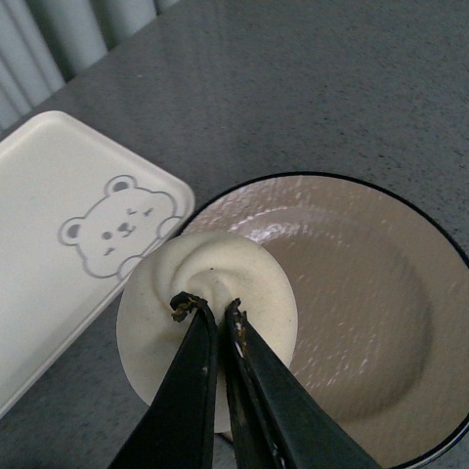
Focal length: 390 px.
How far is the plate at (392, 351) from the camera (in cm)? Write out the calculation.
Actual size: about 20.7 cm
Edges: (272, 177), (468, 428)
Size in pixels = sqrt((468 - 272)^2 + (428 - 177)^2) = 318 px
Depth = focal length * actual size / size in pixels = 390 * 20.7 / 318 = 25.4 cm
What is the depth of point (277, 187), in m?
0.323
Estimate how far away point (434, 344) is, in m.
0.244
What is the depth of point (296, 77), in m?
0.457
